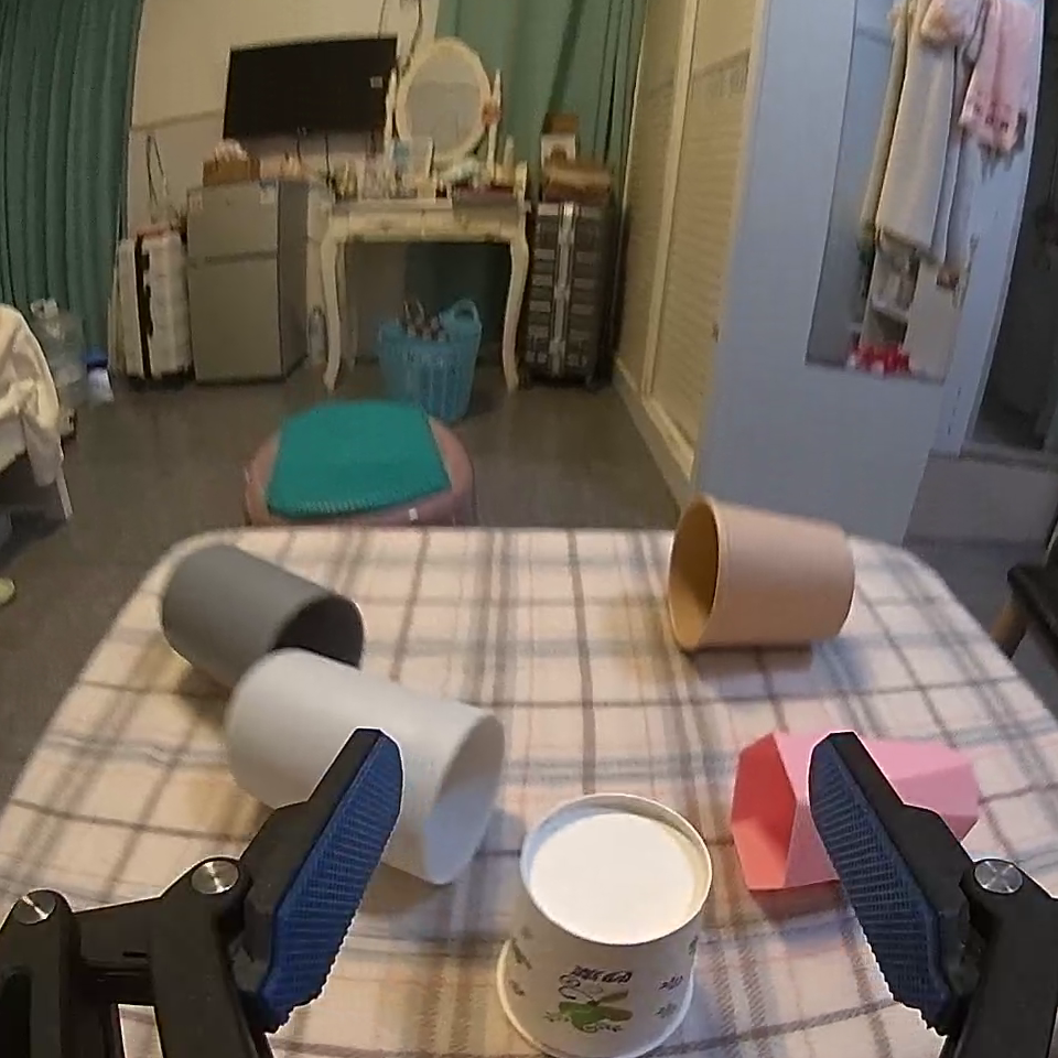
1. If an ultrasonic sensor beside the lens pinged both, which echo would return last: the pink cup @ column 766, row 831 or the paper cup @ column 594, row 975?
The pink cup
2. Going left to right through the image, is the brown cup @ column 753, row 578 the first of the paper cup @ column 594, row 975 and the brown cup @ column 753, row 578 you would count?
No
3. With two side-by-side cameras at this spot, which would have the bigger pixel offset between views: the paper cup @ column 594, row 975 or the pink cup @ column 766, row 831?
The paper cup
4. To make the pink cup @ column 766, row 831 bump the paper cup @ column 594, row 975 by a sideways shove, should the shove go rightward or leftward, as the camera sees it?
Leftward
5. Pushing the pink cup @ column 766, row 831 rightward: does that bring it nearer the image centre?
No
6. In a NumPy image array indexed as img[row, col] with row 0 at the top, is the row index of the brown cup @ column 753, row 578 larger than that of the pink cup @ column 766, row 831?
No
